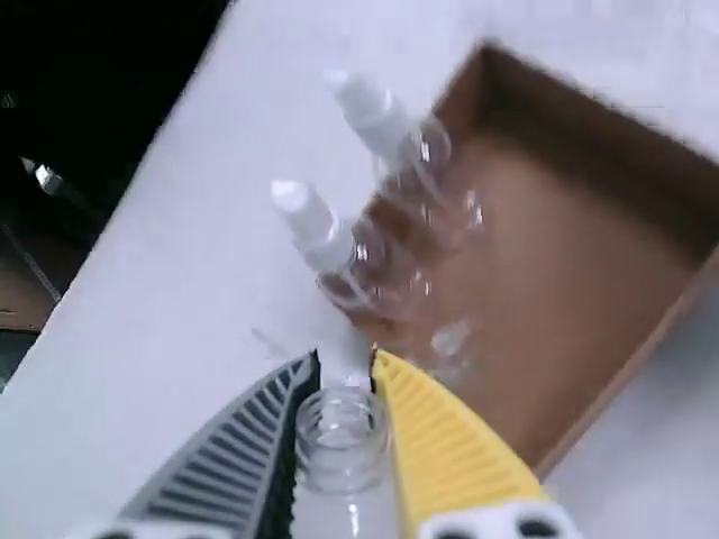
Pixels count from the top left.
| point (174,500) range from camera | 8 cm |
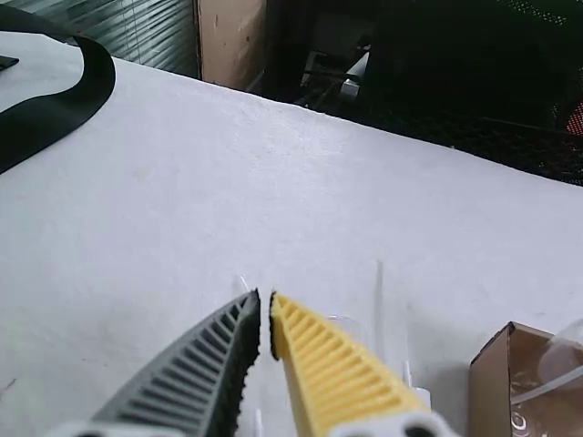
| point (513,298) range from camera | 31 cm |
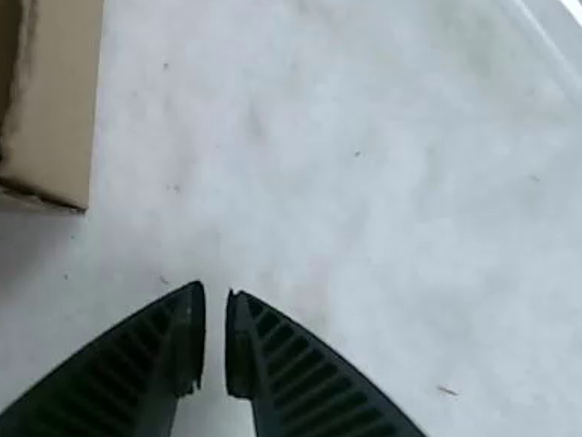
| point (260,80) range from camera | 16 cm |
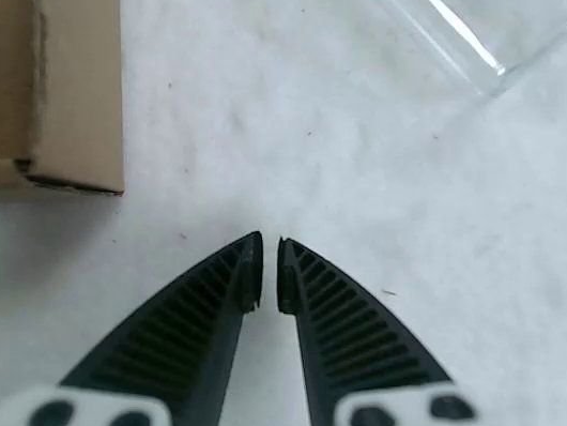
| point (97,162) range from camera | 13 cm |
